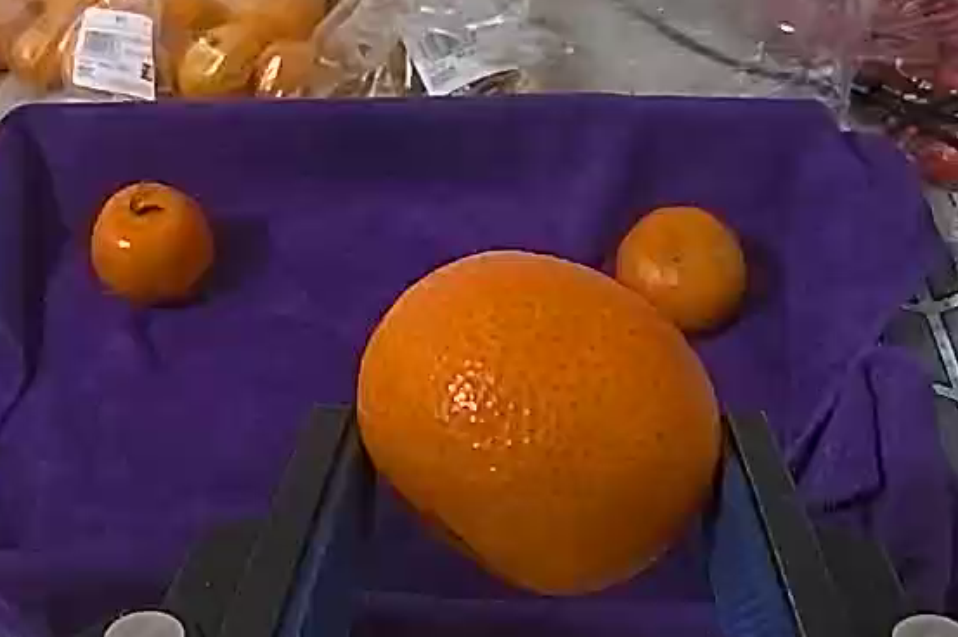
Question: Seen from the camera, which direction should I sweep my arm to get from the orange near x=532, y=407 over to the tangerine near x=148, y=234: left or right?
Answer: Left.

Question: If you subtract the horizontal image position of the orange near x=532, y=407 from that of the tangerine near x=148, y=234, measured from the left edge, is the result positive?
Answer: No.

